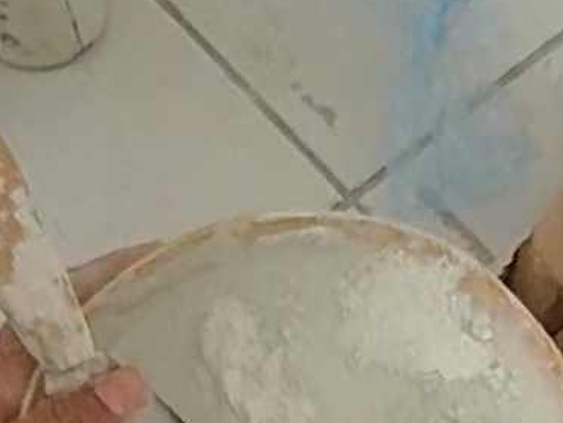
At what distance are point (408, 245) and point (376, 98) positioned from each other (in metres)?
0.296

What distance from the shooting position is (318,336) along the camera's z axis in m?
0.360

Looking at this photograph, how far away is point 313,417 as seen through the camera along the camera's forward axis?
34.7cm

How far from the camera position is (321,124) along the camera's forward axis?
0.656 metres

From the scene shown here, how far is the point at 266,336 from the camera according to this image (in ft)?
1.168

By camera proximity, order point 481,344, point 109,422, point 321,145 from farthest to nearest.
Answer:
1. point 321,145
2. point 481,344
3. point 109,422

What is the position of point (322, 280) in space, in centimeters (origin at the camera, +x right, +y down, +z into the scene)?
(1.6, 2.6, 36.6)

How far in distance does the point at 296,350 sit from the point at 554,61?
1.319ft

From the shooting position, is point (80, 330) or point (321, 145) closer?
point (80, 330)

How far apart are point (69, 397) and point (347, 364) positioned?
110 mm

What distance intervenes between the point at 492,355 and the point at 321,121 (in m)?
0.319

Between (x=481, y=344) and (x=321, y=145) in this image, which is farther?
(x=321, y=145)

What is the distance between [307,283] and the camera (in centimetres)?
36.5

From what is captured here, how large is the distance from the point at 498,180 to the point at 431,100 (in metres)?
0.088

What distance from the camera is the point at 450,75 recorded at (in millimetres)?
649

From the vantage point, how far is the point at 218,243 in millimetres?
349

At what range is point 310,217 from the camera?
356 millimetres

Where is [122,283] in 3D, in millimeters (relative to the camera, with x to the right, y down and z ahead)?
(-54, 25, 326)

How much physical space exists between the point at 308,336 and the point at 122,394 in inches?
3.45

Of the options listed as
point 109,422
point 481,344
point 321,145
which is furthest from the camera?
point 321,145

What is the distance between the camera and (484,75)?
0.665 metres

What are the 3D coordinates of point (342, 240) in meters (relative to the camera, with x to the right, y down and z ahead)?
(0.023, 0.011, 0.368)
